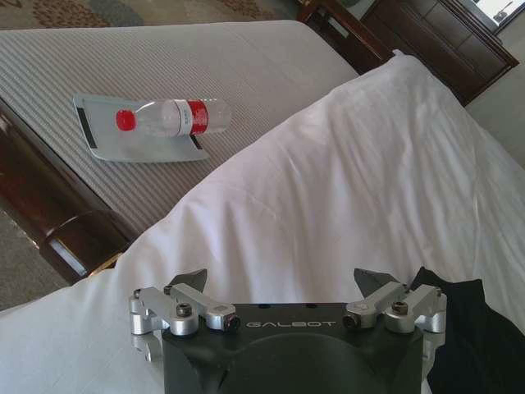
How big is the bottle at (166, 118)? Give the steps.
True size ≈ 21.0 cm
Edges: (116, 119), (230, 117)
Size in pixels = sqrt((230 - 116)^2 + (119 - 117)^2) = 114 px
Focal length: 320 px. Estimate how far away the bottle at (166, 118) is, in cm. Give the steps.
Distance from the camera = focal length * true size / size in pixels = 320 * 21.0 / 114 = 58.9 cm
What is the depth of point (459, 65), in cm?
251.6
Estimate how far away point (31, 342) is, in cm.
18.8
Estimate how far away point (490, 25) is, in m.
2.649
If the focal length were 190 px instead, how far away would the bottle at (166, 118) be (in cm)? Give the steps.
Distance from the camera = focal length * true size / size in pixels = 190 * 21.0 / 114 = 35.0 cm
